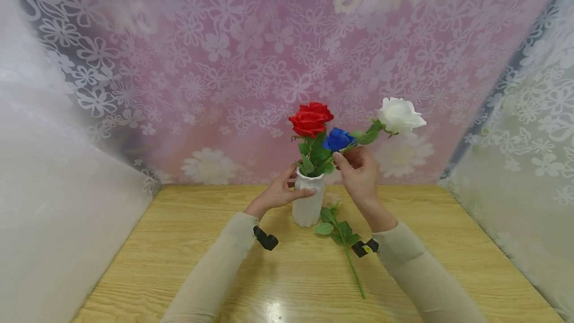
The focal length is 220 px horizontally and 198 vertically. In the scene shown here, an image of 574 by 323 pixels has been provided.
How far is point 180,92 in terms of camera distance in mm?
498

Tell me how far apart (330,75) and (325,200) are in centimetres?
38.6

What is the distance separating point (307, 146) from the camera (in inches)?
19.28

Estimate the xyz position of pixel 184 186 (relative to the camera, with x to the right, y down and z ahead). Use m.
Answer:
(-0.348, 0.099, 0.776)

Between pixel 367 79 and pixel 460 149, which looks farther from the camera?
pixel 460 149

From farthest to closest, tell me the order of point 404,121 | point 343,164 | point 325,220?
point 325,220 > point 343,164 > point 404,121

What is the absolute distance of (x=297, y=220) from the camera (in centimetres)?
61.4

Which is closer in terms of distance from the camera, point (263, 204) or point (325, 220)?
point (263, 204)

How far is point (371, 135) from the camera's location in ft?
1.350

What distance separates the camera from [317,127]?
0.432 m

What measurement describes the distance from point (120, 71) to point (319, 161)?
0.494 meters

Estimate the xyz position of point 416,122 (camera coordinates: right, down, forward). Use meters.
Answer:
(0.218, -0.070, 0.347)

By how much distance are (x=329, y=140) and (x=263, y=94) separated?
21.1cm

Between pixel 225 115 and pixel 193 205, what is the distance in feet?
1.123

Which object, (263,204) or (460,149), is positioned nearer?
(263,204)

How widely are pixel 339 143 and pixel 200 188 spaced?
0.537 metres

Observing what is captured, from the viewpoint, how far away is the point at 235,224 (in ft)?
1.388

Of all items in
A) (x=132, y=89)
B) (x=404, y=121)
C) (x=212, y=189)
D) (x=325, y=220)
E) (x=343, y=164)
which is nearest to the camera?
(x=404, y=121)

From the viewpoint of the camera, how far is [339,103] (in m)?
0.549

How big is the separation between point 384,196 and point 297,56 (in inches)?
21.81

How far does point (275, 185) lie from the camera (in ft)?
1.614

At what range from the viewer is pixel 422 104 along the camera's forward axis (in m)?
0.562

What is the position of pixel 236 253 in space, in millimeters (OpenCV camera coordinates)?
(-80, 183, 387)
